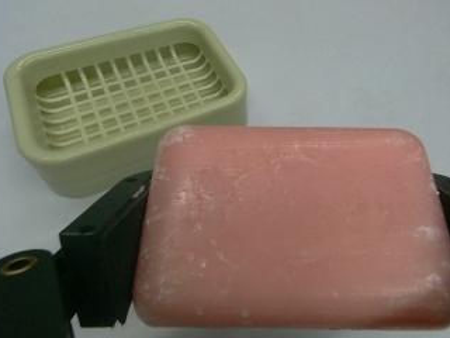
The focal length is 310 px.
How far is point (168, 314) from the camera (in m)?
0.064
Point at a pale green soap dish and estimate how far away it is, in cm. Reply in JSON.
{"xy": [103, 90], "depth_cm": 19.0}
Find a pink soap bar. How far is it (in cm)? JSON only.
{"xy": [296, 240], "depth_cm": 6.9}
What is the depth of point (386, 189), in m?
0.075
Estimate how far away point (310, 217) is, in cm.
7.1
